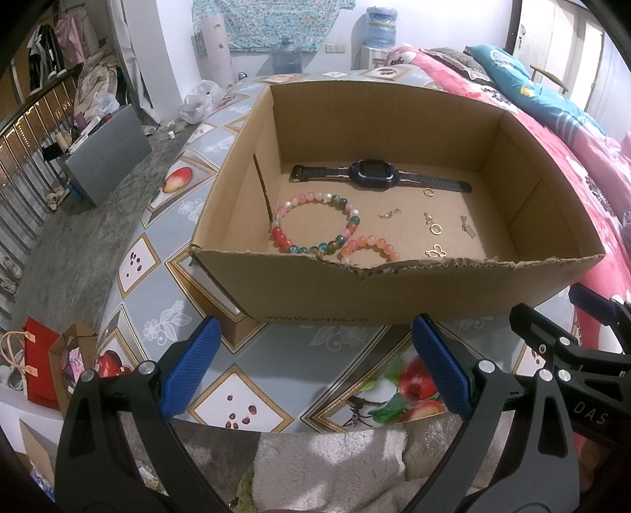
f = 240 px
Guess how far the spot at (279, 383) is from the lens. Roughly 17.0 cm.
Tell me whether the spot at (328, 45) is closer to the camera than the spot at (404, 121). Return a boolean. false
Camera distance of the spot at (428, 145)? I'd estimate 27.8 cm.
What distance separates the spot at (322, 436) from the camera? About 14.9 cm.
distance from camera to the spot at (295, 351)? The depth is 18.5 cm.
